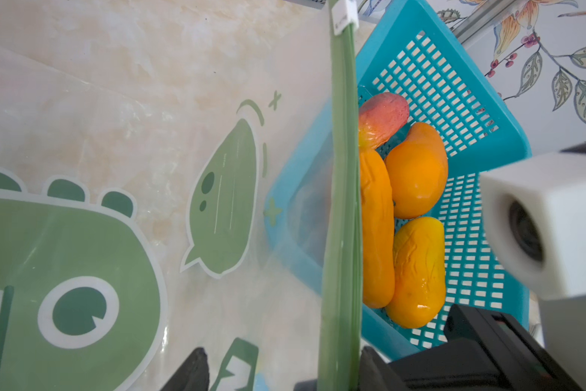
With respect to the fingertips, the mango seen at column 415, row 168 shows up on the right side of the frame.
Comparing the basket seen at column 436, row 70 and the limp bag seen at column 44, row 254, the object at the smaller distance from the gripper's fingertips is the limp bag.
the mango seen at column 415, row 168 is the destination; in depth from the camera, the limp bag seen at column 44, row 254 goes farther
